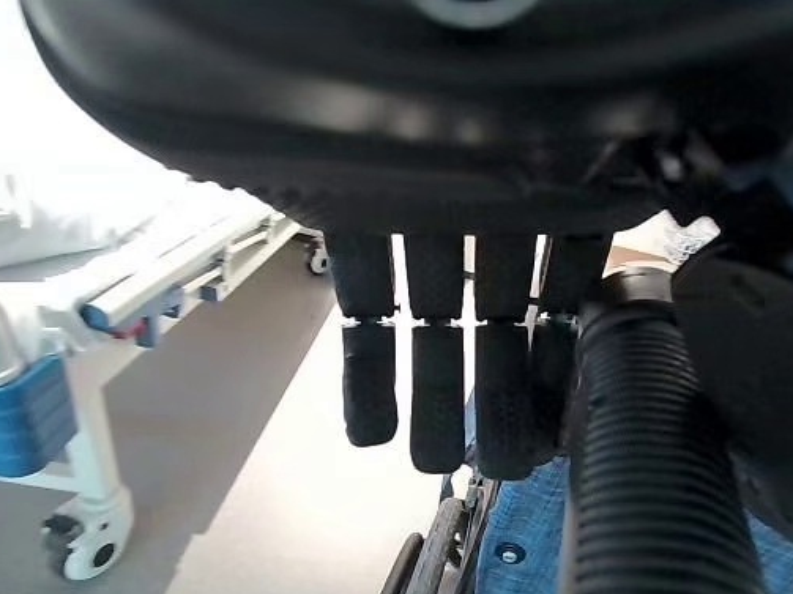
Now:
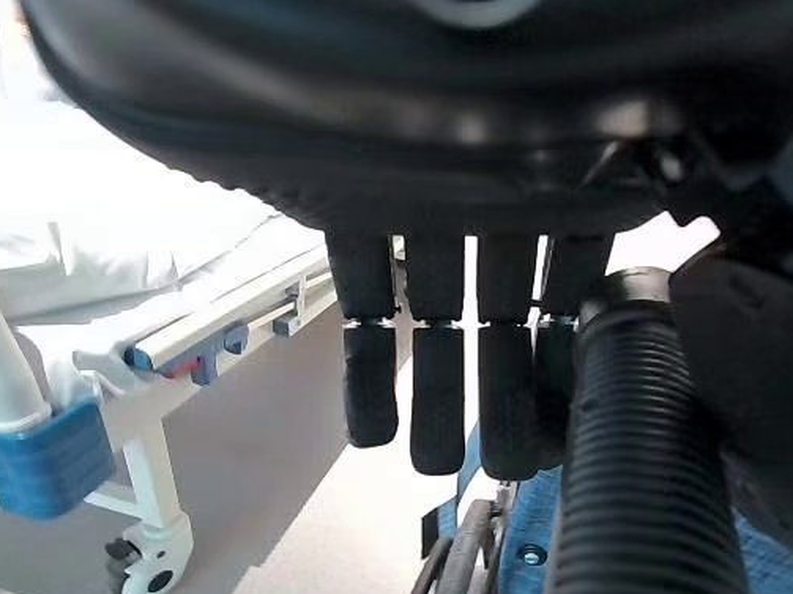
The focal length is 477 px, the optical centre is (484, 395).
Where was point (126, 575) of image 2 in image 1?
[69, 550]
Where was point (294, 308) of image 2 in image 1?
[221, 273]
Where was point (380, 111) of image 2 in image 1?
on the gripper
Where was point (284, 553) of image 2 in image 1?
[227, 518]
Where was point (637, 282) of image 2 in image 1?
on the gripper
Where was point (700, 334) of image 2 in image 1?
on the gripper
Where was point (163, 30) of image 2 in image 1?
on the gripper
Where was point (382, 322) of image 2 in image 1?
on the gripper
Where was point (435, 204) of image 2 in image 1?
on the gripper
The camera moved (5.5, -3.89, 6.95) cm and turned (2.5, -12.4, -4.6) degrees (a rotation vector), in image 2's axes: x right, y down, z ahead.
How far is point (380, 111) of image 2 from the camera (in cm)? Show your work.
In image 1: it moves with the camera, so can't triangulate
Estimated depth ≈ 5.0 cm
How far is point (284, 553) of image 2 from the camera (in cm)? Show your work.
In image 1: (227, 518)
Lens distortion: small
Without the rotation = (227, 518) rotated by (-2.5, 12.4, 4.6) degrees = (337, 513)
Disparity in x = 337 - 284 = 53 px
Pixels from centre = 337 - 484 = -147 px
Depth = (focal length · move right - pixels from centre · move ahead) / disparity = (477 · 5.5 - (-147) · 6.95) / 53 = (2623.5 - (-1021.65)) / 53 = 3645.15 / 53 = 68.8 cm
